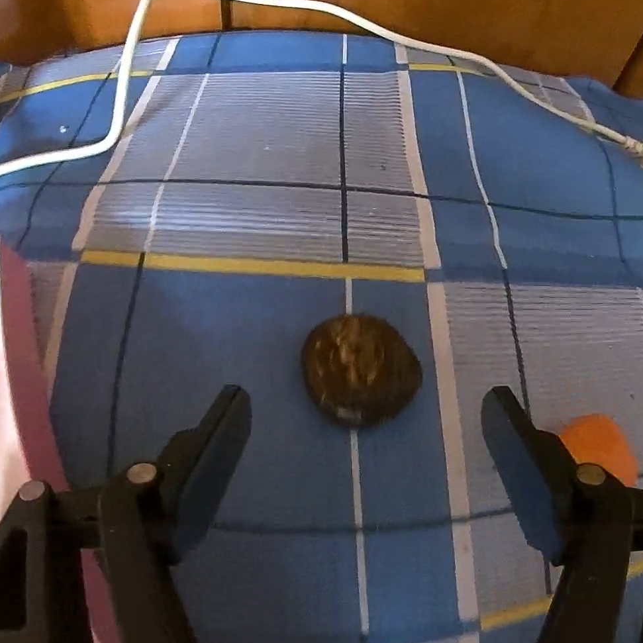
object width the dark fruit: 41 millimeters
